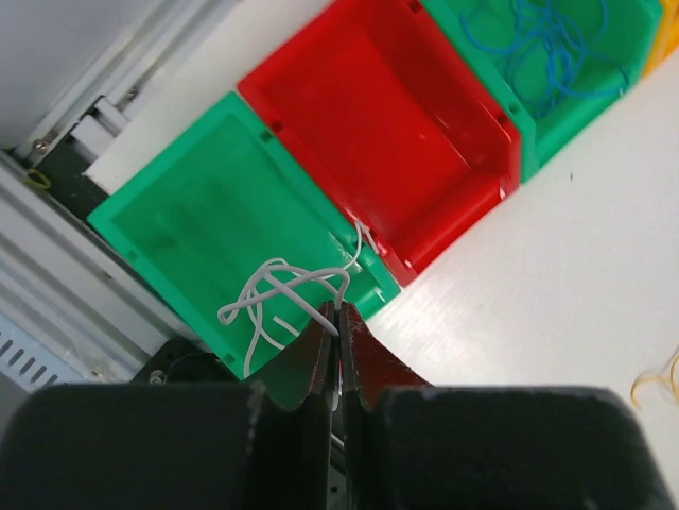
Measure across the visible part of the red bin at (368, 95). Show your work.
True size ≈ 17.4 cm
Edges: (309, 24), (475, 221)
Apparent size = √((475 − 309)² + (221 − 24)²) = 258 px
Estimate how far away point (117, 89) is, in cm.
33.3
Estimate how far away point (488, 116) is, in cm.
26.1
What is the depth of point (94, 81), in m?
0.33
